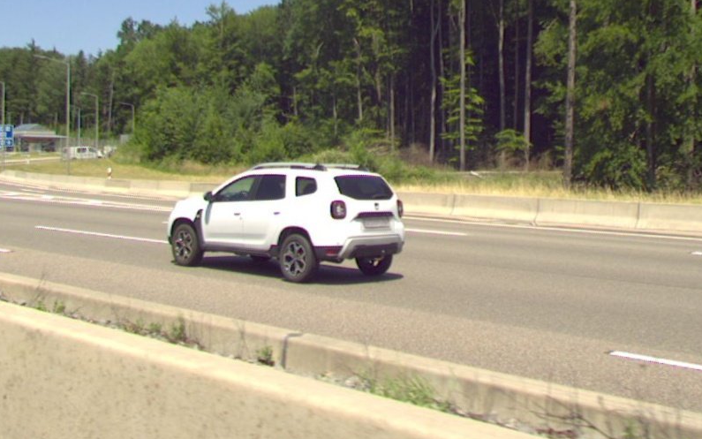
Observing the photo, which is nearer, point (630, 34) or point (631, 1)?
point (630, 34)

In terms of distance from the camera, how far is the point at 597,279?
1378 cm

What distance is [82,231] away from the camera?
22.0m

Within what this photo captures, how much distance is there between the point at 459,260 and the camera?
11.0 metres

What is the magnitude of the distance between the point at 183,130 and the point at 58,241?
5812 centimetres

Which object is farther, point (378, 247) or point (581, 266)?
point (581, 266)

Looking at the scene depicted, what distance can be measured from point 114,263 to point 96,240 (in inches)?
196

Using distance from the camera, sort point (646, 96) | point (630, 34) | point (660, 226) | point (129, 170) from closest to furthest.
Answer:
point (660, 226) < point (630, 34) < point (646, 96) < point (129, 170)

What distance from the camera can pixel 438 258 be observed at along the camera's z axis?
11.0m

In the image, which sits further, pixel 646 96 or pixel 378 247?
pixel 646 96

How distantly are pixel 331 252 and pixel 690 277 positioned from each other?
608 centimetres

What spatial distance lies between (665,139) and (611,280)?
36.2 metres

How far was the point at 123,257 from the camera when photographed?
15.8m

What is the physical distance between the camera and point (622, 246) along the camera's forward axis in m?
20.1

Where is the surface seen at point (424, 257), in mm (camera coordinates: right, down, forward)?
(924, 456, 11070)

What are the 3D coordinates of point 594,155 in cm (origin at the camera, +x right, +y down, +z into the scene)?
(1300, -331, 4631)

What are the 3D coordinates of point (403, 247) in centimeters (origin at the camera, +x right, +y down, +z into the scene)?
(68, 34, 1128)

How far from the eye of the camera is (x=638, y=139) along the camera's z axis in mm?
49835

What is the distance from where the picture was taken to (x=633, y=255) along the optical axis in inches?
701

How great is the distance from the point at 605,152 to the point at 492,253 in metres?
36.4

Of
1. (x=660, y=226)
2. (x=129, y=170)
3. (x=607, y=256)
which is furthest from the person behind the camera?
(x=129, y=170)

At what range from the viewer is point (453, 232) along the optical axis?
430 inches

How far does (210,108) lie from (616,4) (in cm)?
4074
